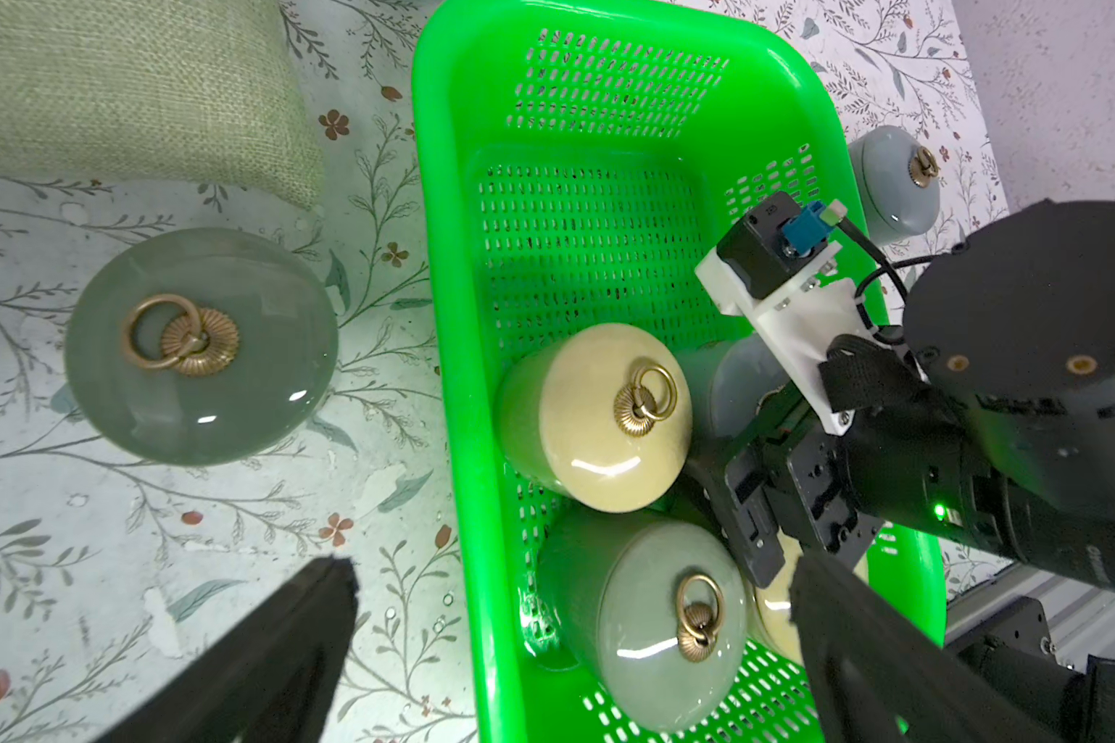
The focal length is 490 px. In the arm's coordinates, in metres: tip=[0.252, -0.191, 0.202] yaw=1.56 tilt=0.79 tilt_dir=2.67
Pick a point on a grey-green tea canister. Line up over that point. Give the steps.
Grey-green tea canister: at (201, 339)
Spot straight below the gripper: (487, 508)
Error right in the picture ≈ -0.094 m
Error up in the picture ≈ 0.054 m
Picture right, in the arm's axes = (cos(yaw), sin(yaw)) = (cos(1.56), sin(1.56)) = (0.011, 1.000)
Picture up, in the arm's axes = (-sin(yaw), cos(yaw)) = (-1.000, 0.011)
Move = error right × picture right + error up × picture up = -0.094 × (0.011, 1.000) + 0.054 × (-1.000, 0.011) = (-0.055, -0.093) m
New position = tip + move = (0.252, -0.191) + (-0.055, -0.093) = (0.197, -0.284) m
Distance to move = √((-0.055)² + (-0.093)²) = 0.108 m
Lined up to begin with (within 0.02 m)? 0.108 ≥ 0.02, so no
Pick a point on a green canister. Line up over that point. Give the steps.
Green canister: at (641, 590)
Spot straight below the gripper: (487, 508)
Error right in the picture ≈ 0.069 m
Error up in the picture ≈ -0.036 m
Picture right, in the arm's axes = (cos(yaw), sin(yaw)) = (cos(1.56), sin(1.56)) = (0.011, 1.000)
Picture up, in the arm's axes = (-sin(yaw), cos(yaw)) = (-1.000, 0.011)
Move = error right × picture right + error up × picture up = 0.069 × (0.011, 1.000) + (-0.036) × (-1.000, 0.011) = (0.037, 0.069) m
New position = tip + move = (0.252, -0.191) + (0.037, 0.069) = (0.289, -0.122) m
Distance to move = √(0.037² + 0.069²) = 0.078 m
Lined up to begin with (within 0.02 m)? 0.078 ≥ 0.02, so no
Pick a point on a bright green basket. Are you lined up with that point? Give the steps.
Bright green basket: at (612, 116)
Spot straight below the gripper: (487, 508)
Error right in the picture ≈ 0.089 m
Error up in the picture ≈ 0.213 m
Picture right, in the arm's axes = (cos(yaw), sin(yaw)) = (cos(1.56), sin(1.56)) = (0.011, 1.000)
Picture up, in the arm's axes = (-sin(yaw), cos(yaw)) = (-1.000, 0.011)
Move = error right × picture right + error up × picture up = 0.089 × (0.011, 1.000) + 0.213 × (-1.000, 0.011) = (-0.212, 0.091) m
New position = tip + move = (0.252, -0.191) + (-0.212, 0.091) = (0.040, -0.100) m
Distance to move = √((-0.212)² + 0.091²) = 0.231 m
Lined up (within 0.02 m)? 0.231 ≥ 0.02, so no
